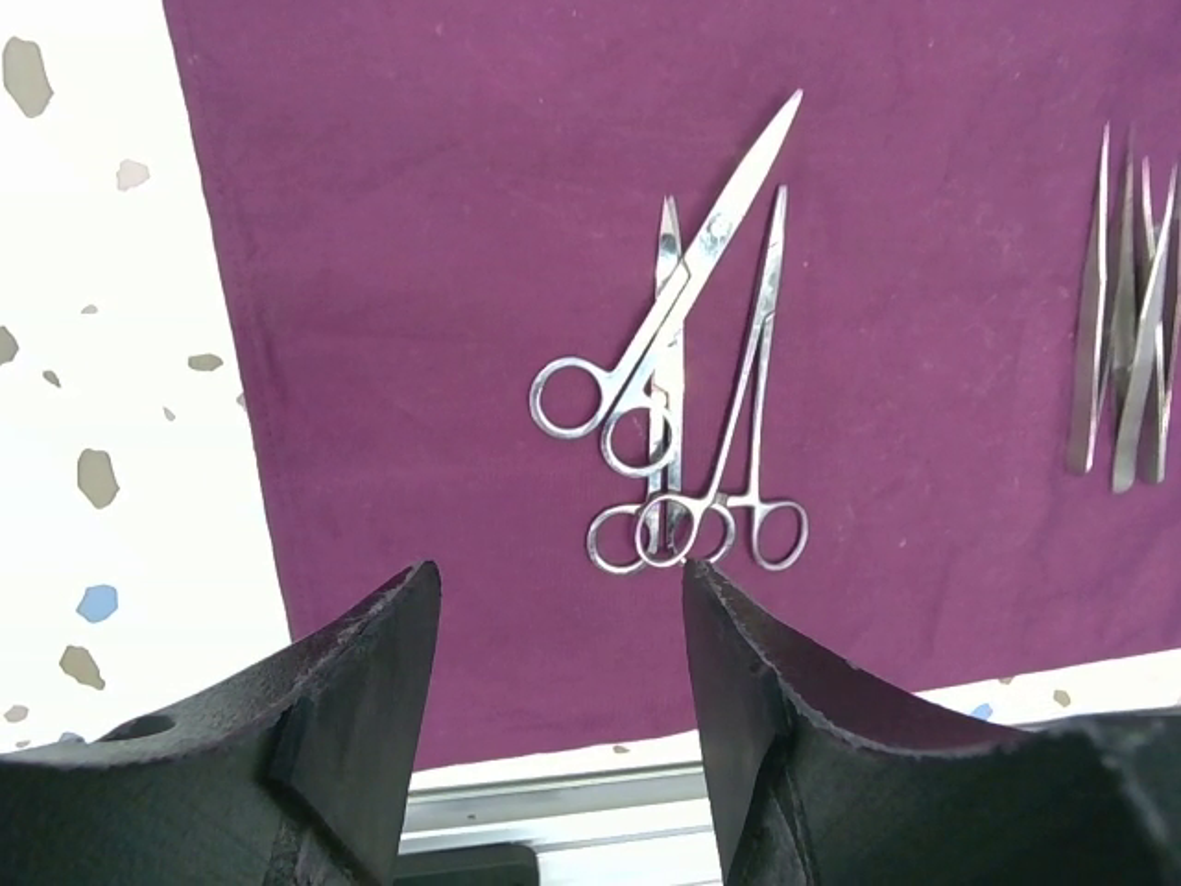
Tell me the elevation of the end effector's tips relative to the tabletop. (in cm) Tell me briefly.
The tool tip's height over the tabletop is 11.1cm.
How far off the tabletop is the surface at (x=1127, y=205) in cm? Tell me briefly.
Relative to the tabletop, the height of the surface at (x=1127, y=205) is 0.0cm.
